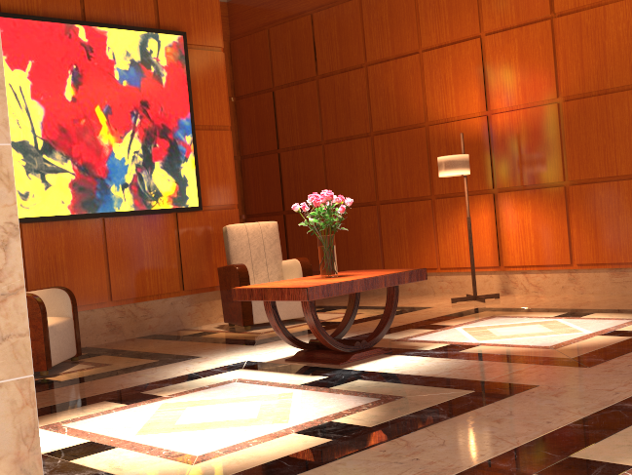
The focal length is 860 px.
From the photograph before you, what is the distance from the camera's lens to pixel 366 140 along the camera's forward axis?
1010 centimetres

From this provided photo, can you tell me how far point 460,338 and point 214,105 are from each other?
3.82 m

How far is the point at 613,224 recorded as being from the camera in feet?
26.4

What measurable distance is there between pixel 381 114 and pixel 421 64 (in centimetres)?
76

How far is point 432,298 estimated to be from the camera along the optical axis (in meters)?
9.12

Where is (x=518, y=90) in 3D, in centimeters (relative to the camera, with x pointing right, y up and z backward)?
(201, 146, -863)

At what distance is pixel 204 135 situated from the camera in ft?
28.1

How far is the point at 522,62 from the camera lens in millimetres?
8580

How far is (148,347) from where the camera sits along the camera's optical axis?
7.16 m

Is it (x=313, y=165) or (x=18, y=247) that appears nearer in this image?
(x=18, y=247)

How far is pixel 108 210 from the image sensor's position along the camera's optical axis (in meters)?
7.68

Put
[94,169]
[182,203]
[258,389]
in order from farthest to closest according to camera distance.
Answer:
1. [182,203]
2. [94,169]
3. [258,389]

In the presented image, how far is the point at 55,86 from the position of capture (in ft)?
24.2

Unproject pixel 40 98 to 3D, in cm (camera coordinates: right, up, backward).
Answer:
(-234, 118, -727)

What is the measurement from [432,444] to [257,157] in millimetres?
8345

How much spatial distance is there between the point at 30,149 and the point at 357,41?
436 cm

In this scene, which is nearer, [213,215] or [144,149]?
[144,149]

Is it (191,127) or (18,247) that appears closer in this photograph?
(18,247)

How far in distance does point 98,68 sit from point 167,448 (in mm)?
4813

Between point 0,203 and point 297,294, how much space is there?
318 cm

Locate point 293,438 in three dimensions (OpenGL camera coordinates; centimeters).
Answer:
(-10, -87, -372)

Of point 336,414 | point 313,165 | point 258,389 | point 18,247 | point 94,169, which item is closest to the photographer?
point 18,247

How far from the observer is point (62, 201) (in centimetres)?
737
